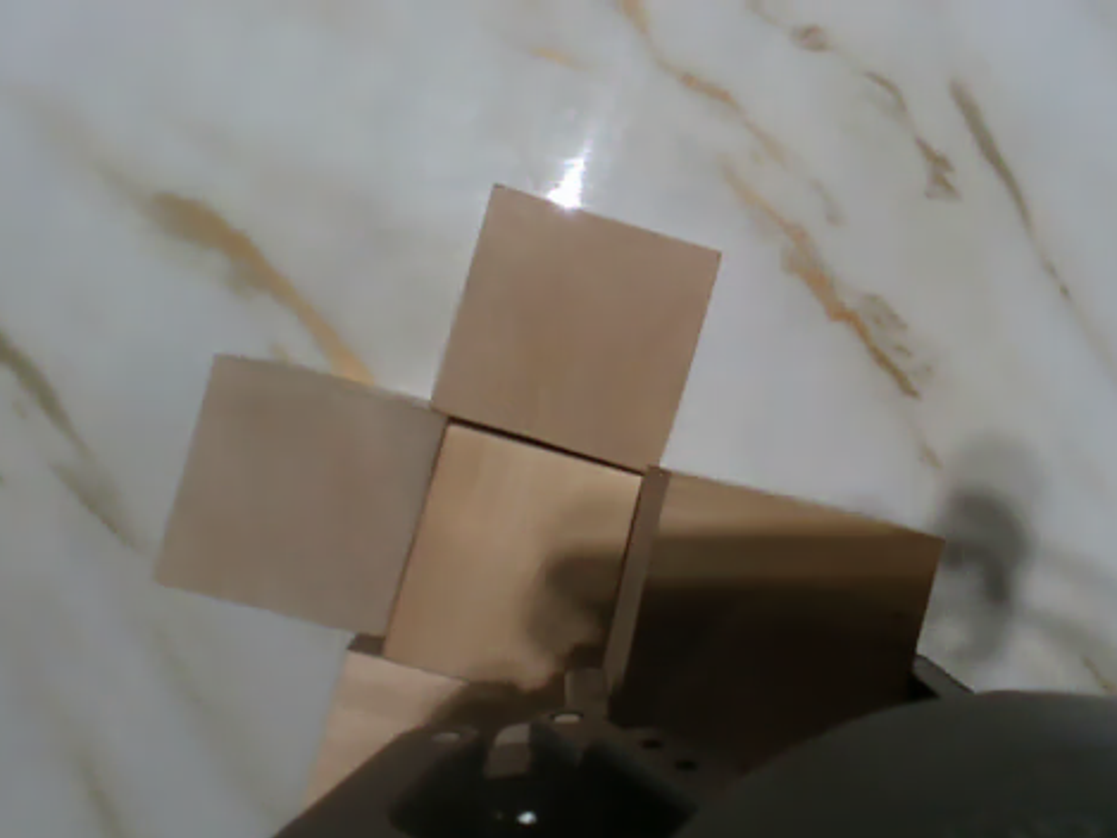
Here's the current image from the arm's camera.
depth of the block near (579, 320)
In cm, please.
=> 26.0 cm
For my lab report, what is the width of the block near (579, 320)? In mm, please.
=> 57 mm
